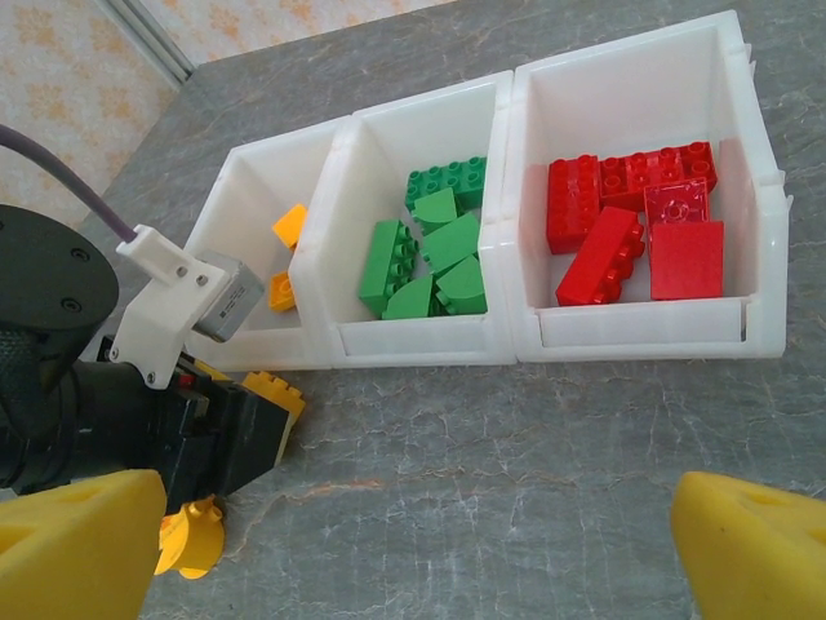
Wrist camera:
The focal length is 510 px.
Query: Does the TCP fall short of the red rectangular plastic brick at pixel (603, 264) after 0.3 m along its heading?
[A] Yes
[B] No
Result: B
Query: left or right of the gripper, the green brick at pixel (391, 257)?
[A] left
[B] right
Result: A
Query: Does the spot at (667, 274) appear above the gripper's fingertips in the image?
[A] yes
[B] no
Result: A
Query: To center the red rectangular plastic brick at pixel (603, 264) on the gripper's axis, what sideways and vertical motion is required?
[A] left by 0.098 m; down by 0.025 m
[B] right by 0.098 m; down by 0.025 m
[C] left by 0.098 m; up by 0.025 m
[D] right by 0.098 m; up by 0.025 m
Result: B
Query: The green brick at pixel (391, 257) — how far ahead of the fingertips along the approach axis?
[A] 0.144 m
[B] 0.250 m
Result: B
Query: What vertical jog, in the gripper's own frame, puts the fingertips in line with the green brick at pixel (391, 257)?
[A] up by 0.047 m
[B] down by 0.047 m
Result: B
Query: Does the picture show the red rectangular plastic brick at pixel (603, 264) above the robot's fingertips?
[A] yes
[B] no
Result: A
